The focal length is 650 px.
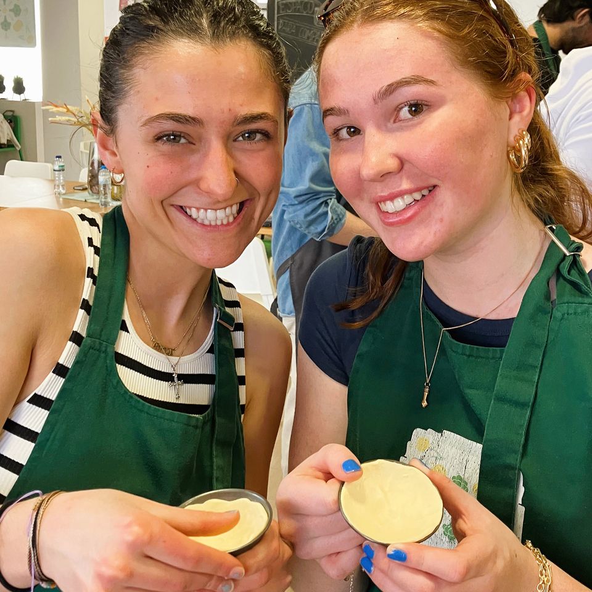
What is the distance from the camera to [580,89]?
229 centimetres

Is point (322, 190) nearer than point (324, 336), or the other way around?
point (324, 336)

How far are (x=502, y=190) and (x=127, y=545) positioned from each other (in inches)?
36.5

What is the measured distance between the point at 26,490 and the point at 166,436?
0.92ft

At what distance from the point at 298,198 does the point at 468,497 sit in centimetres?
162

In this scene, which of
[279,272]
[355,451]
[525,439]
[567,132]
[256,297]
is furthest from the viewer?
[256,297]

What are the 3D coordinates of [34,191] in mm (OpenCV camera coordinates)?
(-1916, -767, 4766)

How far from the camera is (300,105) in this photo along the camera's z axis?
2.35 metres

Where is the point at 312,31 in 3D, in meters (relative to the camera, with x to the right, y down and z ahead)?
(0.09, -1.44, 3.53)

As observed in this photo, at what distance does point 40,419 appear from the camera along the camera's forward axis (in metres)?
1.25

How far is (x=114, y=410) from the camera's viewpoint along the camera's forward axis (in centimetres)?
130

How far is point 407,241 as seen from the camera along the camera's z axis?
1.23 metres

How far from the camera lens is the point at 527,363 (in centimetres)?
121

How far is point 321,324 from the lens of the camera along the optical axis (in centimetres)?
151

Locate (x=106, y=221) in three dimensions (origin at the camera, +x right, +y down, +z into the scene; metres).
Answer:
(-0.41, -0.16, 1.42)

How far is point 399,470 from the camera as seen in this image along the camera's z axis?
1.04 meters

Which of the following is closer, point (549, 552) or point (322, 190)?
point (549, 552)

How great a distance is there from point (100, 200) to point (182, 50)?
10.5 ft

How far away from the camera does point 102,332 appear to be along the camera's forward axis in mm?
1309

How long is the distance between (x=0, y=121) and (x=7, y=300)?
8549 mm

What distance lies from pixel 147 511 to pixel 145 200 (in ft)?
2.05

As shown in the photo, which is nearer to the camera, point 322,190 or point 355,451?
point 355,451

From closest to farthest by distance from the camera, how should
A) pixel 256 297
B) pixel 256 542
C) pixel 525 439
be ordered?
1. pixel 256 542
2. pixel 525 439
3. pixel 256 297
